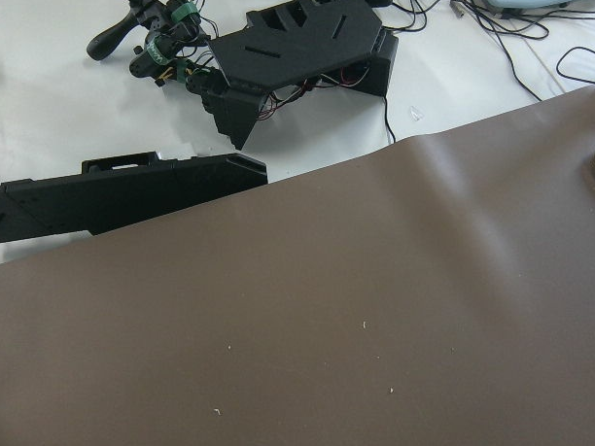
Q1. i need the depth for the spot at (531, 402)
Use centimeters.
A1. It's 46.2 centimeters away.

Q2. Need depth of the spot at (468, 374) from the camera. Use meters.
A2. Roughly 0.473 meters.

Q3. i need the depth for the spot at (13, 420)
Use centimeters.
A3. Somewhere near 45.0 centimeters.

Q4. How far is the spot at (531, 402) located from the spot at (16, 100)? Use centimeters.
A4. Approximately 86.1 centimeters.

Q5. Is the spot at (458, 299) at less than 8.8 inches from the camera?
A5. No

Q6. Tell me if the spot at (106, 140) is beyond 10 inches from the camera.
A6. Yes

